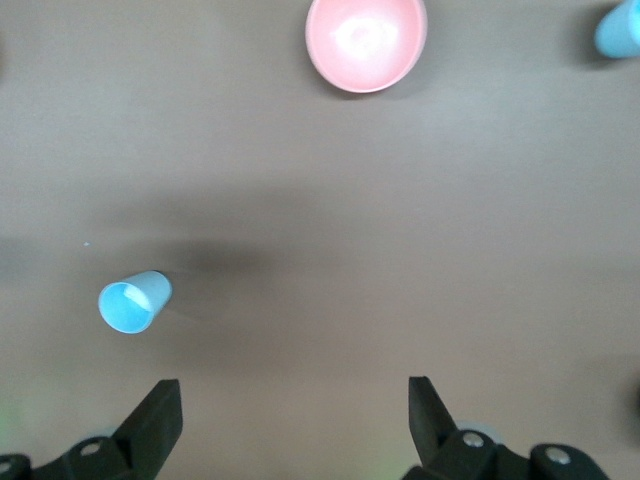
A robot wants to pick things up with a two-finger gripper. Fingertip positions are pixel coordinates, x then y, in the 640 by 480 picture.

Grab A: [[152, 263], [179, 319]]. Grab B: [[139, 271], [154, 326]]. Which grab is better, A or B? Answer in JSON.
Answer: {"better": "B", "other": "slips"}

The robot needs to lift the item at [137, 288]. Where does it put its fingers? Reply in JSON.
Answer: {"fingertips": [[115, 276], [156, 324]]}

